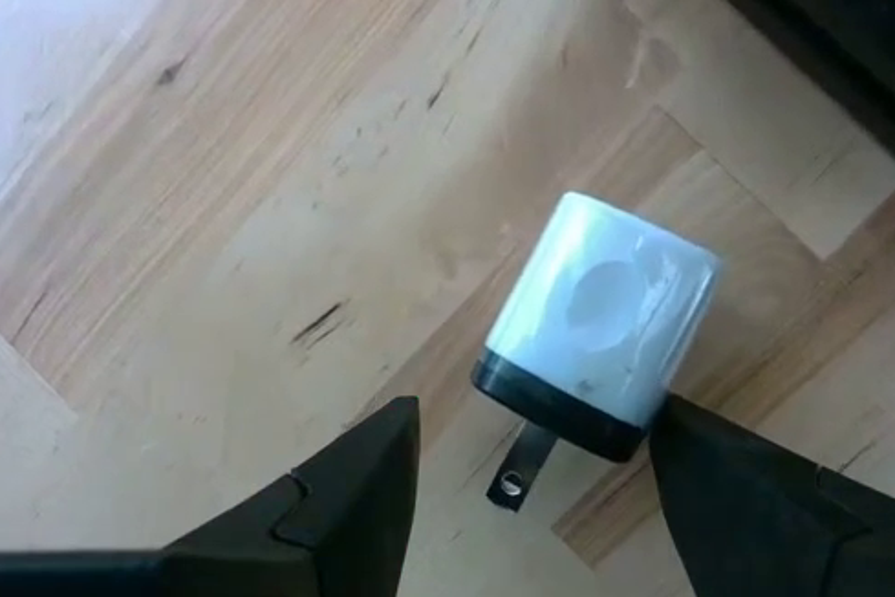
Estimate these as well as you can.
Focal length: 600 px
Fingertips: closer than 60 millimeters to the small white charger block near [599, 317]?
Yes
